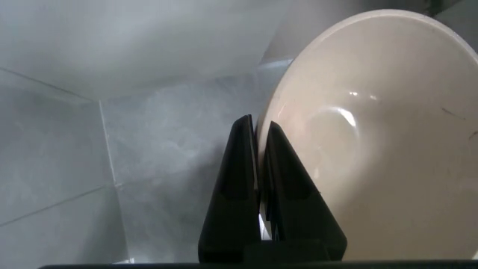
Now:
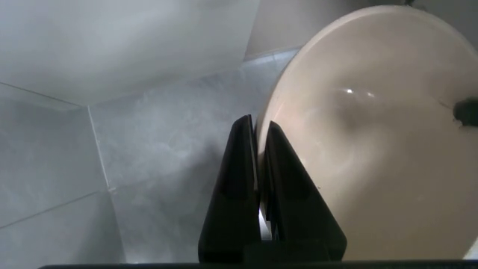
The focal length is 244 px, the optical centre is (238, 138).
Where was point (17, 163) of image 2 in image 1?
[30, 156]
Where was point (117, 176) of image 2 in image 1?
[124, 172]
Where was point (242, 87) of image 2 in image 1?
[254, 90]
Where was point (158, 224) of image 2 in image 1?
[162, 222]
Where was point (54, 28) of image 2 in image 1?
[80, 25]
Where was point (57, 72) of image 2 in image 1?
[76, 67]
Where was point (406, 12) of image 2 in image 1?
moved
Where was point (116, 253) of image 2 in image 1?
[119, 249]
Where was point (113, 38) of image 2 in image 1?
[135, 37]
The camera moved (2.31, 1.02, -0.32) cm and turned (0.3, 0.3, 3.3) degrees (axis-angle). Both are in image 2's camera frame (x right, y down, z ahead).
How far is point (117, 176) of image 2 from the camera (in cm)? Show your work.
Same point in image 1: (124, 172)
Lens distortion: small
Without the rotation = (124, 172) rotated by (-0.3, -0.3, -3.3) degrees = (125, 180)
Disparity in x = 125 - 117 = 8 px, too small to triangulate
Estimated depth ≈ 67.7 cm
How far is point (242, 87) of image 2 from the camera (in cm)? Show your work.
Same point in image 1: (254, 90)
Lens distortion: small
Without the rotation = (254, 90) rotated by (-0.3, -0.3, -3.3) degrees = (250, 91)
Disparity in x = 250 - 242 = 8 px, too small to triangulate
Estimated depth ≈ 72.4 cm
